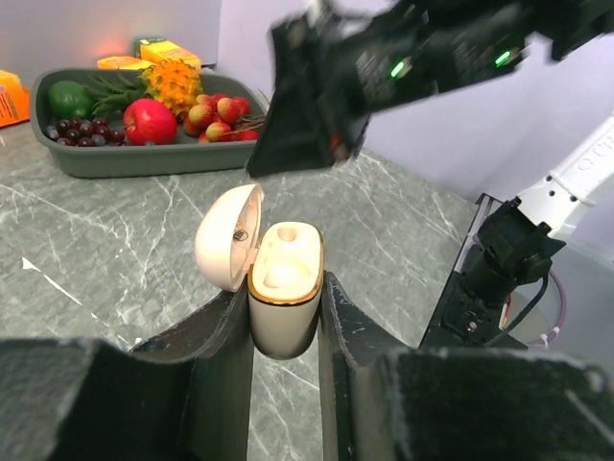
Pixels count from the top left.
Given the spot at pixel (50, 196) and the spot at pixel (308, 16), return the one farther from the camera. Tell me briefly. The spot at pixel (50, 196), I'd say.
Am I right that the spot at pixel (385, 133) is closer to the camera than the spot at pixel (72, 163), or not? Write 1 for yes and 0 for no. 0
How far from the camera would you say the spot at pixel (81, 241) is? Tell me briefly. That's 45.9 cm.
